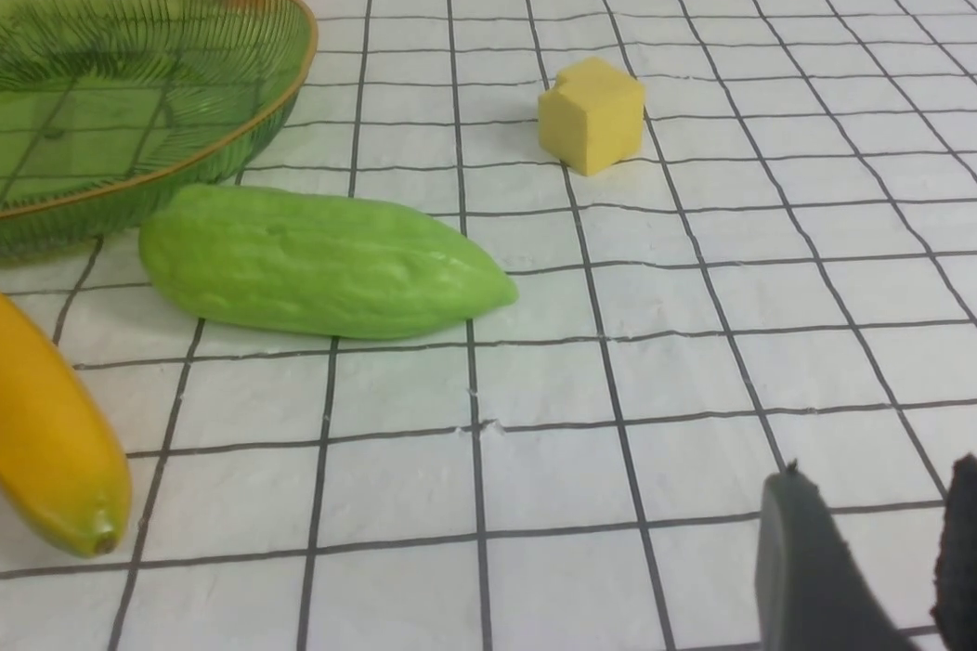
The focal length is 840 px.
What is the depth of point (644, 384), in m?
0.293
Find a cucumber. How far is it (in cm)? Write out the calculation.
Location: (272, 259)
Edges: (139, 243), (517, 288)
Size in the image = √((517 − 139)² + (288 − 243)²) = 381 px
Actual size ≈ 13.1 cm
Distance = focal length × actual size / size in the image = 840 × 13.1 / 381 = 28.9 cm
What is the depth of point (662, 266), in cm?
34.1
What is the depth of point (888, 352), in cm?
30.9
